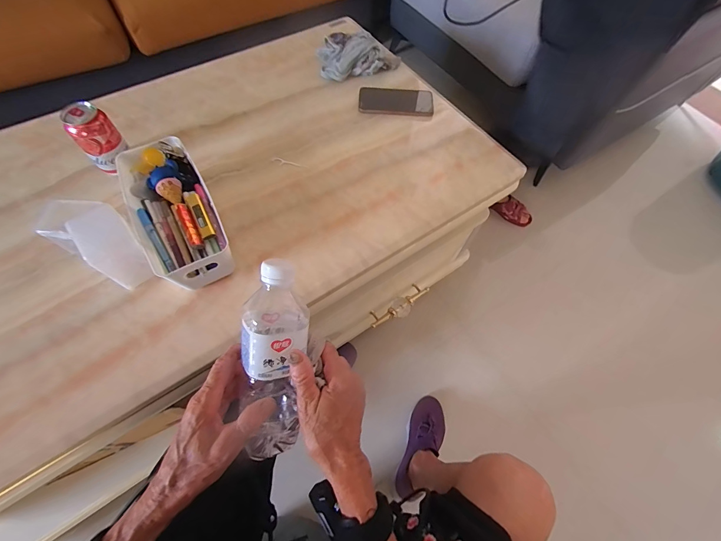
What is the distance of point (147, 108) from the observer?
0.678 m

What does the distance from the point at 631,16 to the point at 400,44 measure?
1.187m

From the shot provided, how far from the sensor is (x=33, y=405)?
1.459ft

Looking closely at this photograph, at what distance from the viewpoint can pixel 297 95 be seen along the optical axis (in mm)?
746

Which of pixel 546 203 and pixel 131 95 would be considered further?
pixel 546 203

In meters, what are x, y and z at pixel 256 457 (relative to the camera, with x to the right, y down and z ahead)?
(-0.111, 0.199, 0.353)

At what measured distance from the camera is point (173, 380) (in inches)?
18.25

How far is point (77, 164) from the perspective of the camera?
2.262ft

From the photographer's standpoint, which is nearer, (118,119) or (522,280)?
(118,119)

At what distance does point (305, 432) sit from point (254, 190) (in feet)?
1.485

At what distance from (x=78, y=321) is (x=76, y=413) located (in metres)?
0.132

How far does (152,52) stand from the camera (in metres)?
1.088

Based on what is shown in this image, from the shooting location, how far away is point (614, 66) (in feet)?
1.924

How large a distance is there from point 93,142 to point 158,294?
0.286m

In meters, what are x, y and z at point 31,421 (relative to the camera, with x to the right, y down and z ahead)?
(-0.436, 0.200, 0.437)

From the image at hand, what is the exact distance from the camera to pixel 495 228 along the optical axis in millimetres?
1842

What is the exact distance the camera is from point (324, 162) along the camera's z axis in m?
0.648

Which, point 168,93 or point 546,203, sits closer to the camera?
point 168,93

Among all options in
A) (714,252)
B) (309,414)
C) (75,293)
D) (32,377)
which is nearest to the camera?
(309,414)

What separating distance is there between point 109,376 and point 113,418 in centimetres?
5.8

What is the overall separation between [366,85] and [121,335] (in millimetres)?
678

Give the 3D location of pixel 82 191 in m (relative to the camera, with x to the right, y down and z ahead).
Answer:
(-0.501, -0.143, 0.595)

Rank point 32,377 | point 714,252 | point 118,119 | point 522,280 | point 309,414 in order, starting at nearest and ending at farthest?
point 309,414 → point 32,377 → point 118,119 → point 522,280 → point 714,252
